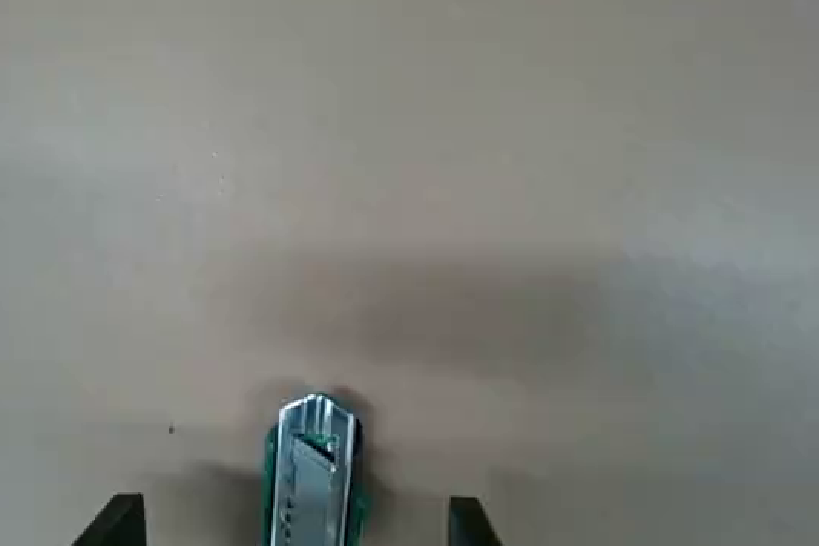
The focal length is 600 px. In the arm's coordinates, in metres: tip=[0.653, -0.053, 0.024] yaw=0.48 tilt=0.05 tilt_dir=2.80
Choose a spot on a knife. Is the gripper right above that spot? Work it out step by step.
Knife: pixel (316, 534)
Where the gripper would land: (302, 500)
Offset right in the image: about 0.003 m
Offset up in the image: about -0.009 m
Image right, in the arm's axes = (cos(yaw), sin(yaw)) = (cos(0.48), sin(0.48)) = (0.887, 0.462)
Image up, in the arm's axes = (-sin(yaw), cos(yaw)) = (-0.462, 0.887)
Move = offset right * image right + offset up * image up = 0.003 * (0.887, 0.462) + (-0.009) * (-0.462, 0.887) = (0.007, -0.007) m
Target = tip + move = (0.653, -0.053) + (0.007, -0.007) = (0.660, -0.060) m
Length of the move = sqrt(0.007^2 + (-0.007)^2) = 0.010 m
Lined up (within 0.02 m)? 0.010 < 0.02, so yes
